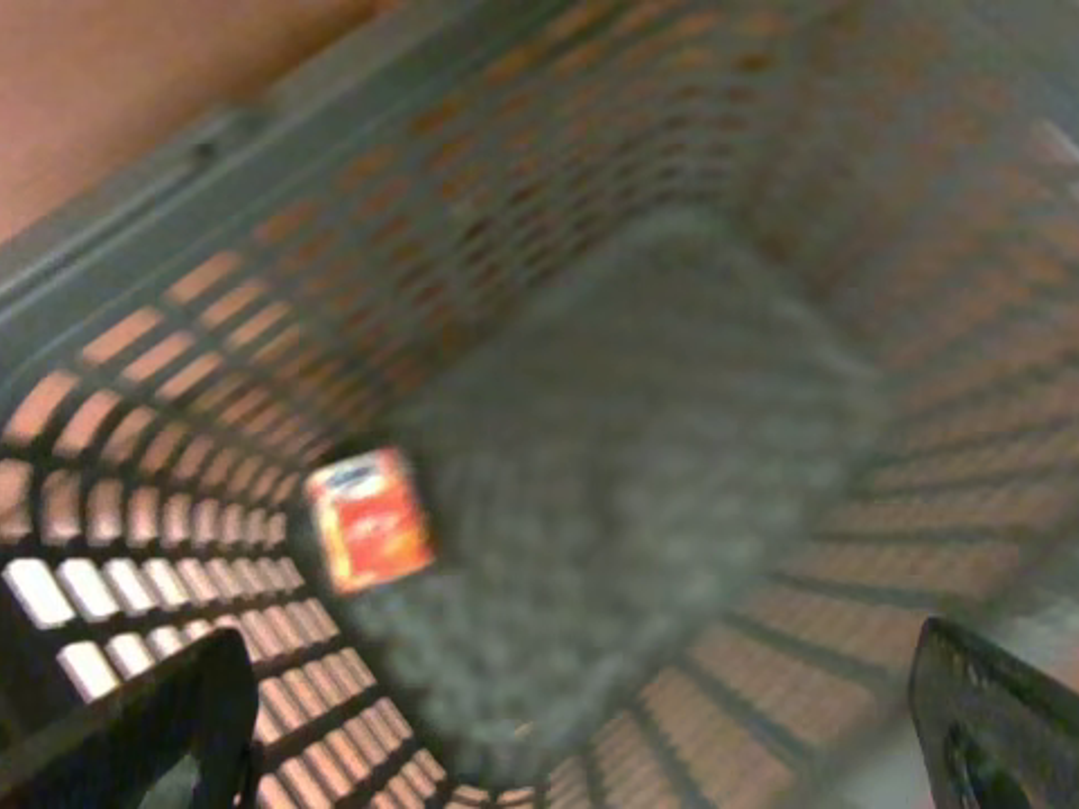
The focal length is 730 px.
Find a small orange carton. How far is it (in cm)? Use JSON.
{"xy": [358, 491], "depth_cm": 42.9}
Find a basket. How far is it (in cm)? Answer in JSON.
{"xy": [790, 288], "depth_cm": 48.0}
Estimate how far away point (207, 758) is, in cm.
8.4
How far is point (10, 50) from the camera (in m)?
0.512
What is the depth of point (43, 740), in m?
0.065
